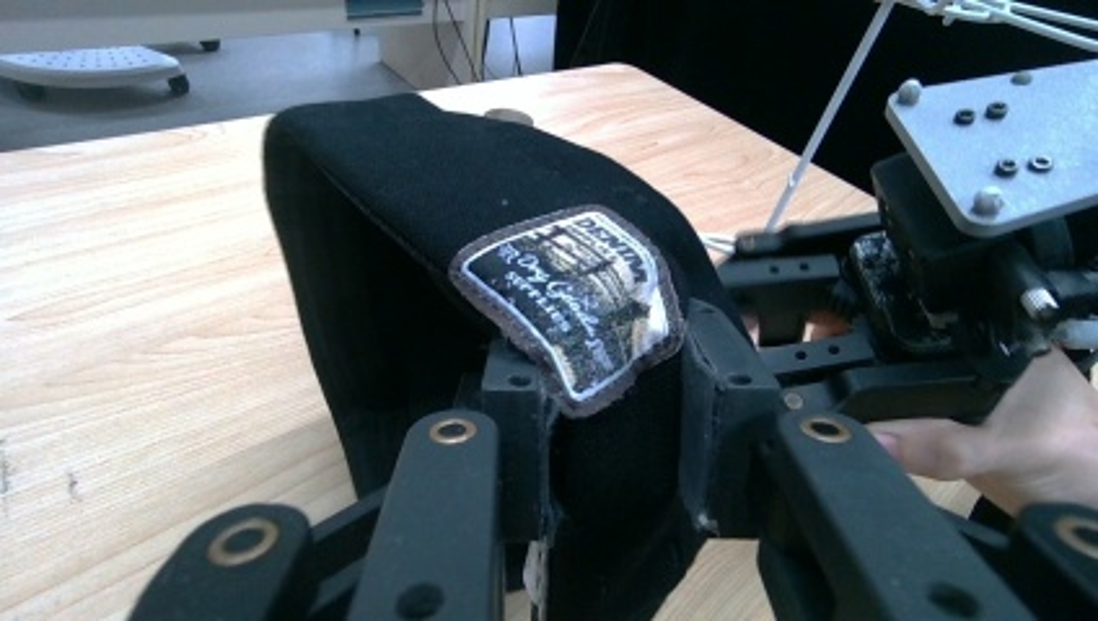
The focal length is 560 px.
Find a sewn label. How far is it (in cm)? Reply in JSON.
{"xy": [565, 278], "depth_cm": 9.1}
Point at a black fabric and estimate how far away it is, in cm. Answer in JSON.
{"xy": [402, 177], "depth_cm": 11.1}
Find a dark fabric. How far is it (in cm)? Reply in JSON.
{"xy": [757, 55], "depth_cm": 117.0}
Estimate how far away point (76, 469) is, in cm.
23.9
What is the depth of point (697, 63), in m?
1.29
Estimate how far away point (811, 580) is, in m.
0.07
